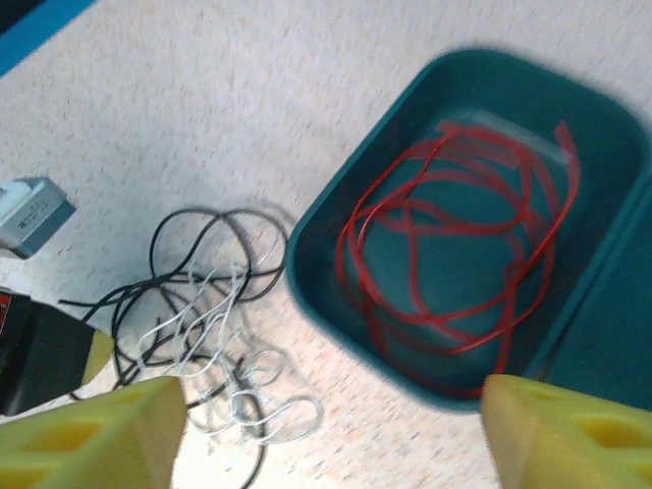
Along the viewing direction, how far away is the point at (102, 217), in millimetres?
355
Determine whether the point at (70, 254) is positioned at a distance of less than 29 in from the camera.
yes
